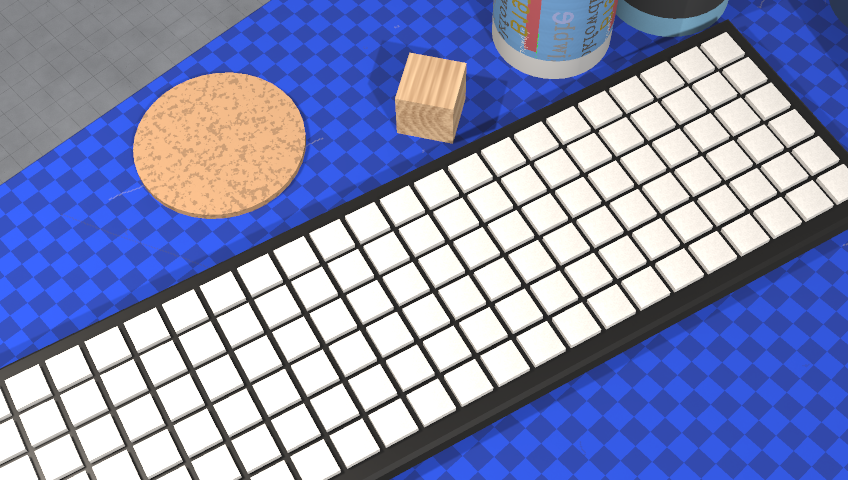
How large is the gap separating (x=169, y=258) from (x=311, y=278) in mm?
77

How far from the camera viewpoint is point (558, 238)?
56.6cm

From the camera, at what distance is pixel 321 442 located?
0.517 m

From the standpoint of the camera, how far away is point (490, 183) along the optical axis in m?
0.586

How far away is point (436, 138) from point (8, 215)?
21.8 cm

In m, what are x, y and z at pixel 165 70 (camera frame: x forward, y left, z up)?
(1.476, 0.318, 0.209)

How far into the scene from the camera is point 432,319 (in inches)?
21.49

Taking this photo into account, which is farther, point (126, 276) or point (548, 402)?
point (126, 276)

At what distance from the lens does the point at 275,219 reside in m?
0.593

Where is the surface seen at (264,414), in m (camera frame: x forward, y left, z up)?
(0.527, 0.070, -0.077)

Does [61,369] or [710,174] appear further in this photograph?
[710,174]

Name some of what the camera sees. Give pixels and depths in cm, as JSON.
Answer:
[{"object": "coaster", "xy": [219, 145], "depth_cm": 61.1}, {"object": "cube", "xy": [430, 97], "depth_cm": 59.2}]

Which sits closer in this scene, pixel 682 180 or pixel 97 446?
pixel 97 446

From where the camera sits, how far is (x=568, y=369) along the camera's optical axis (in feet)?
1.760

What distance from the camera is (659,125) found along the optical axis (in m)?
0.598

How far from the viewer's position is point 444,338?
0.541 m

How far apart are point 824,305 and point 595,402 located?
0.398ft

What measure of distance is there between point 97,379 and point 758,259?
30.9 centimetres
